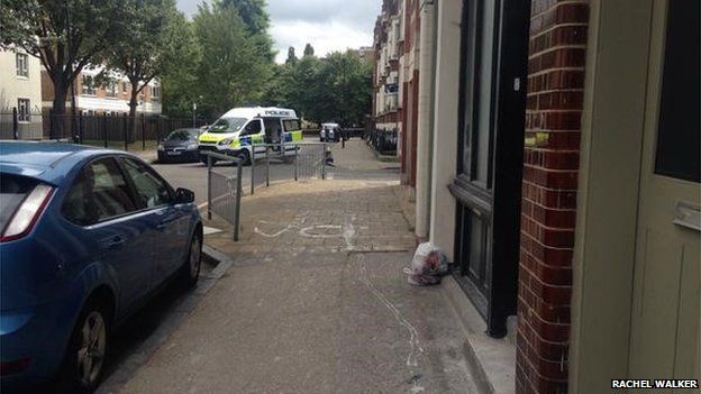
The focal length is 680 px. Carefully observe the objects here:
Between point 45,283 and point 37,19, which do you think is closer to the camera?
point 45,283

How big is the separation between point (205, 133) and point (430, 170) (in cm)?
2049

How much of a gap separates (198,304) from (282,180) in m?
12.2

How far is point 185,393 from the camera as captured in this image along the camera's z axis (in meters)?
4.16

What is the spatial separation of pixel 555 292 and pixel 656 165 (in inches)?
27.8

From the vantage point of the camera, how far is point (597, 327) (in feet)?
9.85

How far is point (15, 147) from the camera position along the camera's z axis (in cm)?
464

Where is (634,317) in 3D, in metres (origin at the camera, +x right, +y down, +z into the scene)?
(1.25, 0.53, 2.98)

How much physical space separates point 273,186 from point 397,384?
41.9 ft

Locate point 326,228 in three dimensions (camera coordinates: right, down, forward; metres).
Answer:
(-0.37, 0.48, 10.30)

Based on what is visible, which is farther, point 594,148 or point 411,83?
point 411,83

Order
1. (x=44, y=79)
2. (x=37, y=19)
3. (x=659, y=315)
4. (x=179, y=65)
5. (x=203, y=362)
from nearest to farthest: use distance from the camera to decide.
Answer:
(x=659, y=315), (x=203, y=362), (x=37, y=19), (x=179, y=65), (x=44, y=79)

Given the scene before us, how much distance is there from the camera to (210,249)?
8633 millimetres

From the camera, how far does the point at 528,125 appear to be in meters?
3.37

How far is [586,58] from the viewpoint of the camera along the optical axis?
2.92 metres

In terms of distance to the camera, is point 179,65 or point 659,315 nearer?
point 659,315

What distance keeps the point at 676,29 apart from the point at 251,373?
323 centimetres

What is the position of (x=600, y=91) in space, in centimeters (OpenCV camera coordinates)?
(106, -45, 286)

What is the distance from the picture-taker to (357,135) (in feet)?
261

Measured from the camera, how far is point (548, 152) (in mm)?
3045

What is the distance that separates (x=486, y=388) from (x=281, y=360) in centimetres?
148

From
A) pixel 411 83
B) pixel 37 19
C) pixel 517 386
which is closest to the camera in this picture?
pixel 517 386

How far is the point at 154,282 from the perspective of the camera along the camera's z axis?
5441 millimetres
